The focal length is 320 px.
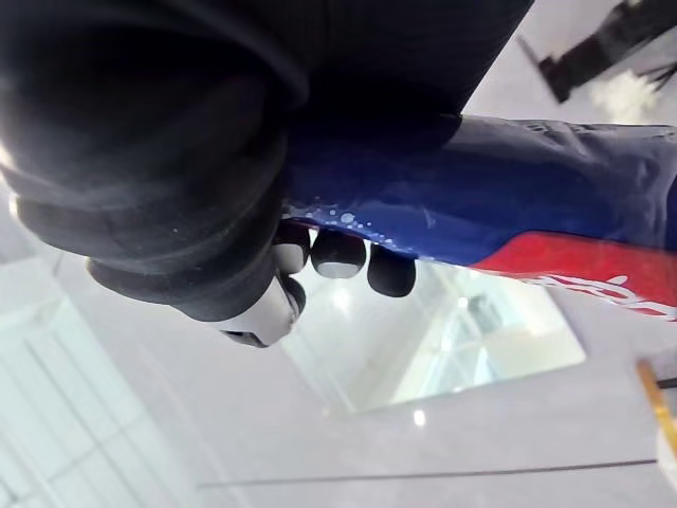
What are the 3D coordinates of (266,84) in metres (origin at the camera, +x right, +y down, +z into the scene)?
(-0.012, -0.034, 0.061)

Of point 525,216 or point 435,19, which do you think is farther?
point 525,216

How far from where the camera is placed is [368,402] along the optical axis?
84.1 cm

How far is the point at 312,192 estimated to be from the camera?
9.2cm

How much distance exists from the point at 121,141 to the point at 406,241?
0.070 metres

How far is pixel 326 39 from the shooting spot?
64mm

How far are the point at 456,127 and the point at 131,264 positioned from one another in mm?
89

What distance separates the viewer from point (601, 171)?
0.082 meters

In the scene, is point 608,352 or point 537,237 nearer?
point 537,237

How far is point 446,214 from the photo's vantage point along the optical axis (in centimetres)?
8.5

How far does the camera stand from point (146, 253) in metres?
0.062

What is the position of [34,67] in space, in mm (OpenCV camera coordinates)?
(-35, -24, 37)

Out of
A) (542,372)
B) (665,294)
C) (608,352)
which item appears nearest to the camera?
(665,294)

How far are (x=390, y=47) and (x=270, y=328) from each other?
8.3cm

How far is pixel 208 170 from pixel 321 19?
0.035 meters

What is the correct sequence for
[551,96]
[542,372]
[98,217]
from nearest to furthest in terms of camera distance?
[98,217] < [551,96] < [542,372]

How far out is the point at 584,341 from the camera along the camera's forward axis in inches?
20.55

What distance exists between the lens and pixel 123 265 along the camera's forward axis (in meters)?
0.066

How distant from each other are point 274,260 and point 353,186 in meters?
0.031

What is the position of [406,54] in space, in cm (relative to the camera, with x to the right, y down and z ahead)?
(1.7, -4.6, 7.0)

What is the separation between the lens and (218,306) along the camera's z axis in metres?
0.082
